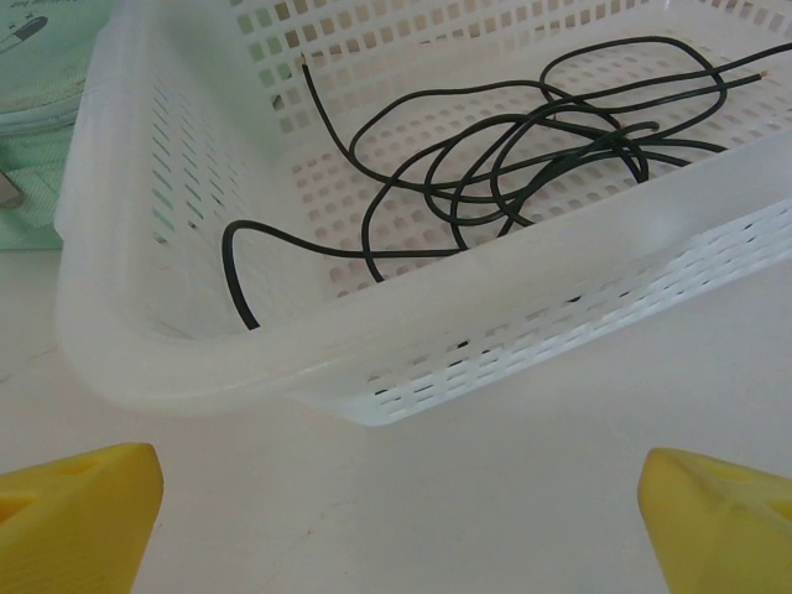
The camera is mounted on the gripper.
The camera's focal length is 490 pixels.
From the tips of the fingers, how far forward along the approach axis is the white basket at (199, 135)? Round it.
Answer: The white basket at (199, 135): 5 in.
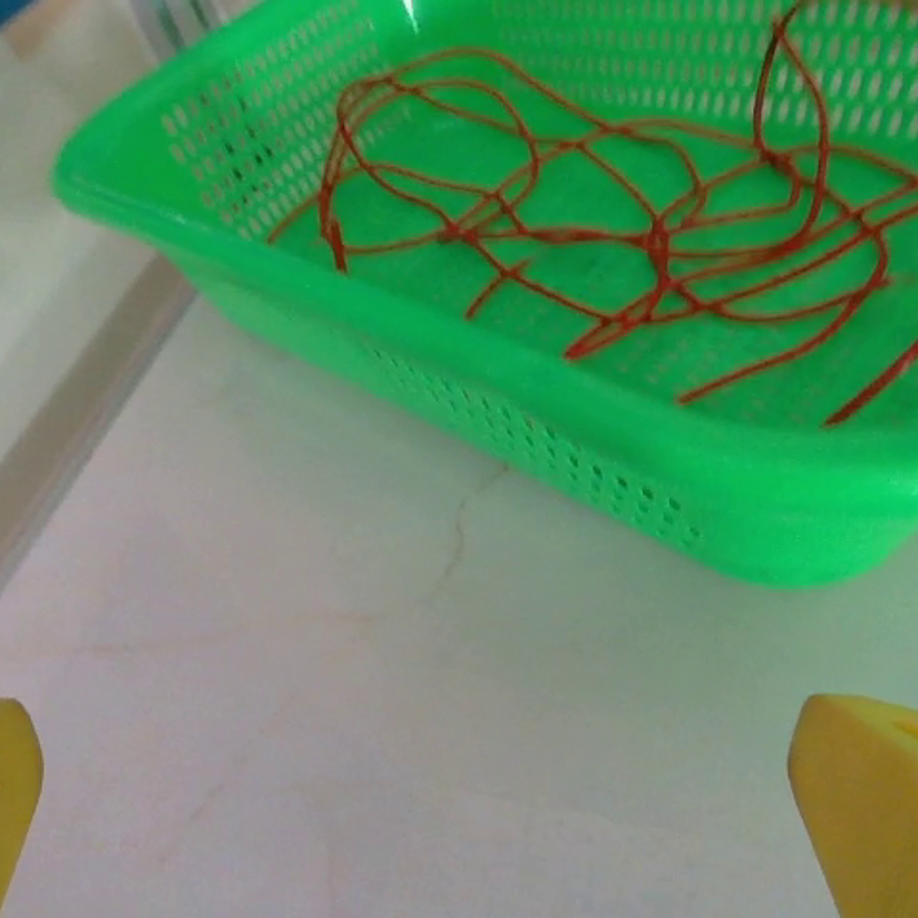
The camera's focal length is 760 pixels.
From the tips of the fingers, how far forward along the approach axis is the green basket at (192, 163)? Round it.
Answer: The green basket at (192, 163): 12 in.
